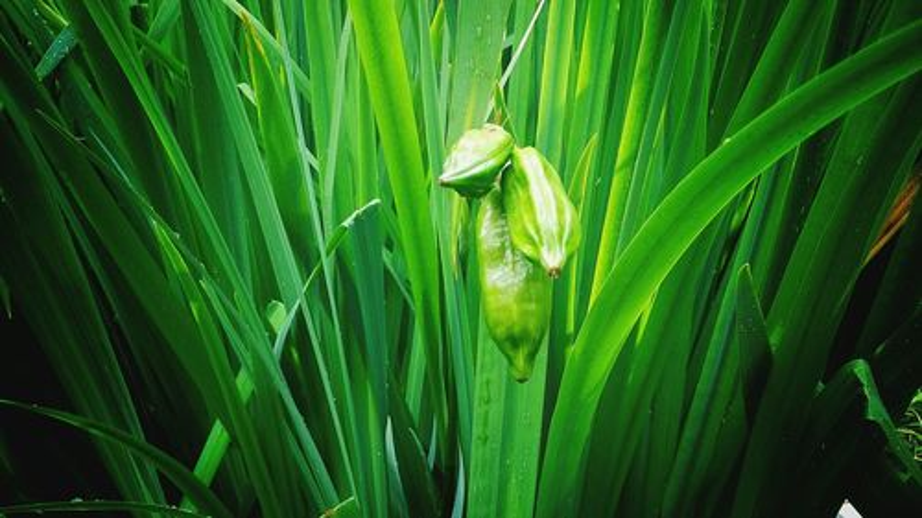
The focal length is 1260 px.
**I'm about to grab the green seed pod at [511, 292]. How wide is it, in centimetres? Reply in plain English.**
The span of the green seed pod at [511, 292] from edge to edge is 1.9 cm.

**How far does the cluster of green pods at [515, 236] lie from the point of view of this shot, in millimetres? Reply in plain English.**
The cluster of green pods at [515, 236] has a depth from the camera of 352 mm.

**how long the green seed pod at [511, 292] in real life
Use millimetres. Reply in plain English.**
The overall length of the green seed pod at [511, 292] works out to 52 mm.

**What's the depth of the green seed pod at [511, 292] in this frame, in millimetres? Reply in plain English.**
From the lens, the green seed pod at [511, 292] is about 350 mm away.

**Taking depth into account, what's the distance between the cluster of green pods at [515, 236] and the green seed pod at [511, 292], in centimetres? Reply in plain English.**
The real-world distance between the cluster of green pods at [515, 236] and the green seed pod at [511, 292] is approximately 1.5 cm.

